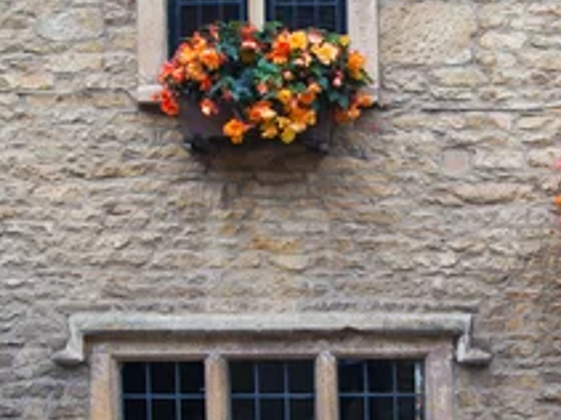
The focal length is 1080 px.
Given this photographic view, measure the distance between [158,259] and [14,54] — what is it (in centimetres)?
154

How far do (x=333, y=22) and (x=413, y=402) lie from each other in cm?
247

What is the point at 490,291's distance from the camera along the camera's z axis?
6592 mm

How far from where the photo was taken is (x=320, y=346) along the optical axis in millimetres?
6697

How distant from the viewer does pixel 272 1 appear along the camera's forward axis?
687cm

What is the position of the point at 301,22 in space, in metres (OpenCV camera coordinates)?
(0.14, -1.20, 6.90)

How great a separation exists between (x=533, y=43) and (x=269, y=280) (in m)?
2.21

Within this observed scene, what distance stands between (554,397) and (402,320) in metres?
1.06

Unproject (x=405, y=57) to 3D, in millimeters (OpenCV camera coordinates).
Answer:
(785, -957, 6695)

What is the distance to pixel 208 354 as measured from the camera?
676 centimetres

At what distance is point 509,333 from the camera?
658cm

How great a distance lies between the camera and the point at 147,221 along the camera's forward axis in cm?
677

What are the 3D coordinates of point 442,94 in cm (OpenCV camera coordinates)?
(102, -72, 666)

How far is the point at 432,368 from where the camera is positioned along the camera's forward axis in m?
6.62

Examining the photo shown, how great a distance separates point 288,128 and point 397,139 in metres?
0.84

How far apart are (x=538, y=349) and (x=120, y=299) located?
8.50 ft

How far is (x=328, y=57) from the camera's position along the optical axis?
20.3 ft

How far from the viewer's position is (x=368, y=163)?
668cm
